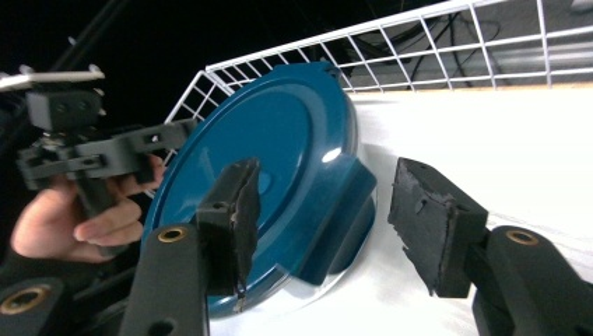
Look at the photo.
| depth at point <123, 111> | 107.9 centimetres. |
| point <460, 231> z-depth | 6.9 centimetres. |
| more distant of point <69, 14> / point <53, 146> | Point <69, 14>. |
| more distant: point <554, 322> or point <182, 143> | Point <182, 143>. |
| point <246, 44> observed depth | 135.1 centimetres. |
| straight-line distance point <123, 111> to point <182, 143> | 96.0 centimetres. |
